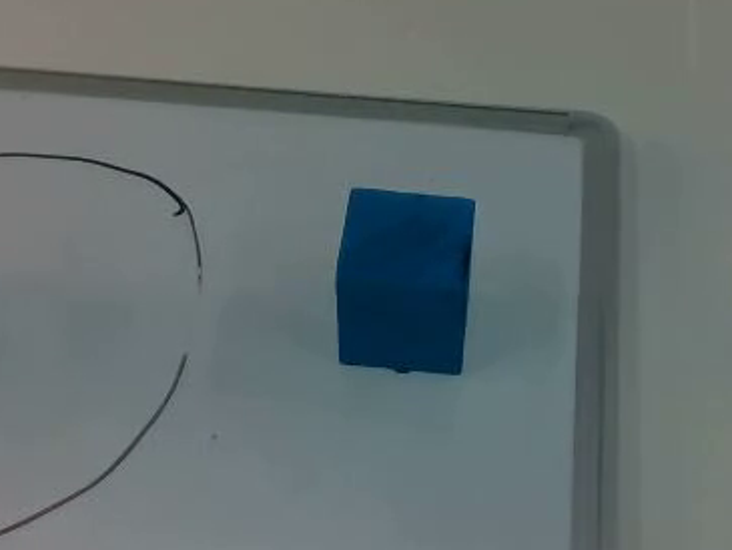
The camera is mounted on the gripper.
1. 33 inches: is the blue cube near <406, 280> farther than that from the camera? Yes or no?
No.
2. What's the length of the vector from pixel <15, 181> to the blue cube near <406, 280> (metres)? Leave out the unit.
0.211
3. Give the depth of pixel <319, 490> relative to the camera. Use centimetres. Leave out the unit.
44.0
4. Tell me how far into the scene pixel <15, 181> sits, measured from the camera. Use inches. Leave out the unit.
22.1
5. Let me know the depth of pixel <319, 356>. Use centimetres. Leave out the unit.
48.5
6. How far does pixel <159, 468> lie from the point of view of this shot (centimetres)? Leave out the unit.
45.0
